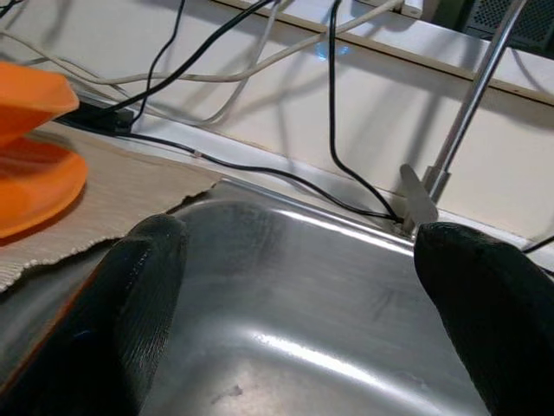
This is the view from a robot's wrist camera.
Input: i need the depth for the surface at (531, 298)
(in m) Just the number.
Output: 0.062
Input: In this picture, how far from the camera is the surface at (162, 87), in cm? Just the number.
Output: 41.3
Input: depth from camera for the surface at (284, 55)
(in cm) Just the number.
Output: 38.6
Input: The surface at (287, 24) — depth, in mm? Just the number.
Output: 444
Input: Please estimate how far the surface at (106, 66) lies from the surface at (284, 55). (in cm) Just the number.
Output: 27.7
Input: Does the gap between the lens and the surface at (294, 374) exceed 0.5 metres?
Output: No
